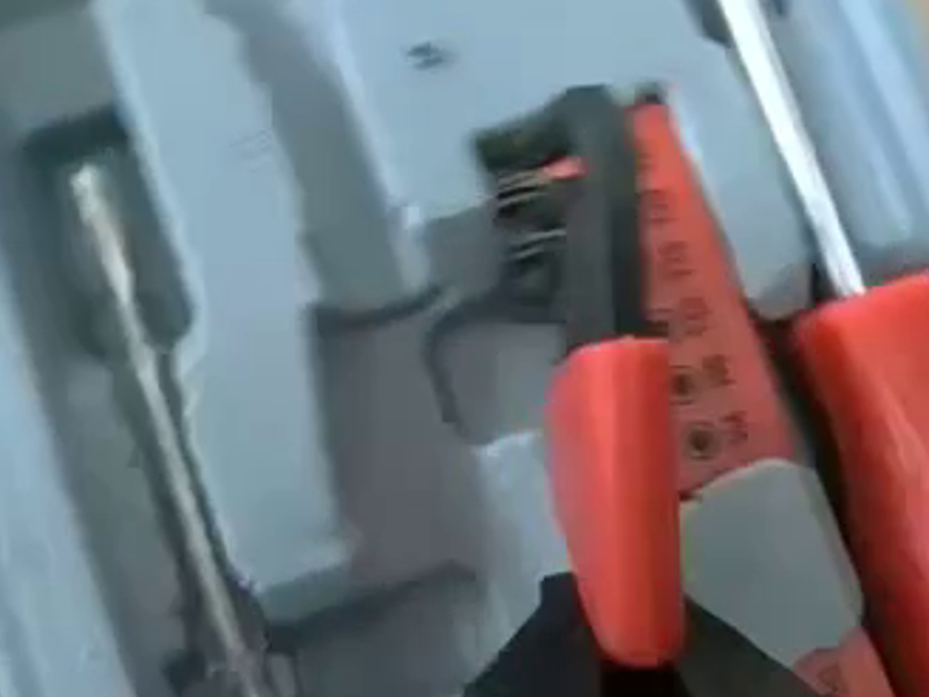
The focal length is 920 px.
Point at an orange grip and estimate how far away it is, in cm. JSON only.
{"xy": [607, 395], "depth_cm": 8.6}
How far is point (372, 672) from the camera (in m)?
0.11
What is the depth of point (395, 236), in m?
0.11
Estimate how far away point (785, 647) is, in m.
0.11
